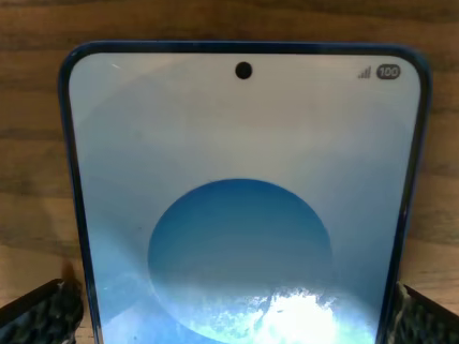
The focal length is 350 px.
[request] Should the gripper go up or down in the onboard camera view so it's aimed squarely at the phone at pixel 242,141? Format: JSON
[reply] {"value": "up"}
